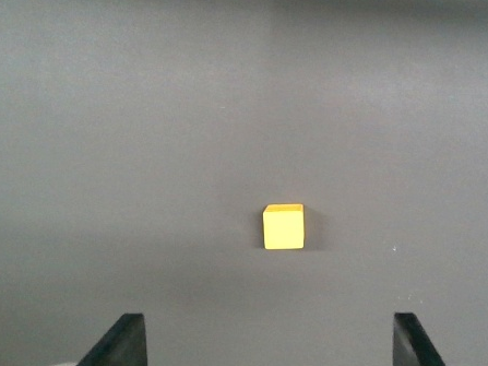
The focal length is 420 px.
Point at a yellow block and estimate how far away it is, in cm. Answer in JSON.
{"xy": [284, 226], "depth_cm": 55.3}
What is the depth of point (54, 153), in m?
0.61
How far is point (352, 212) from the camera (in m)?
0.59
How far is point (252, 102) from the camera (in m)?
0.58
